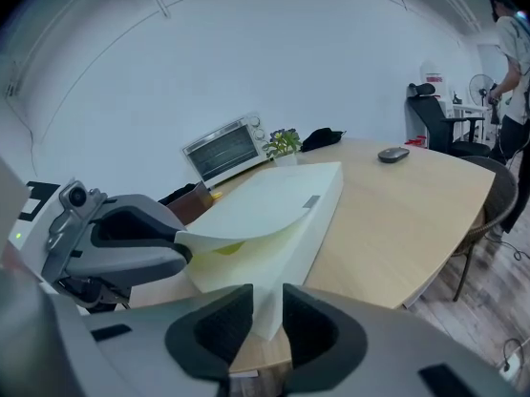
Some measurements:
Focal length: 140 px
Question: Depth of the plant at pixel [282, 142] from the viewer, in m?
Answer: 0.415

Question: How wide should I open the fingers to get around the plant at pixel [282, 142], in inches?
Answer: 3.2

